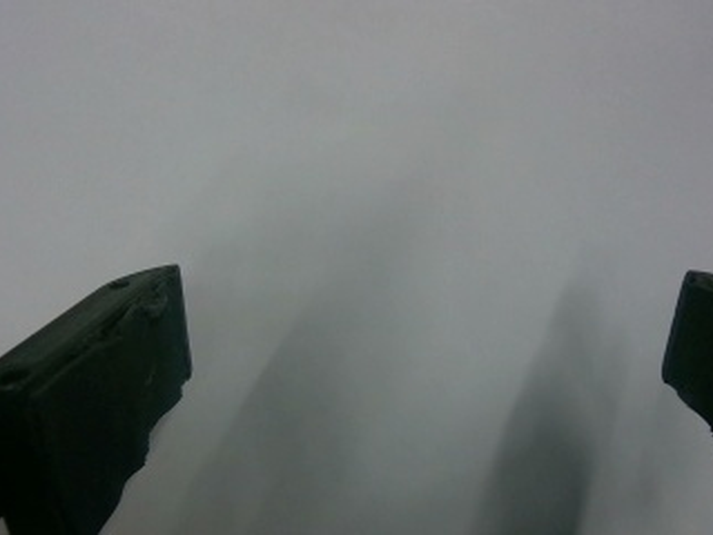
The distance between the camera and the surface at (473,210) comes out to 0.134 meters.
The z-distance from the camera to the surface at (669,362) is 0.085 meters.
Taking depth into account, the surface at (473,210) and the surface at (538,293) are 0.029 meters apart.
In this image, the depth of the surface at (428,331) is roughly 0.119 meters.
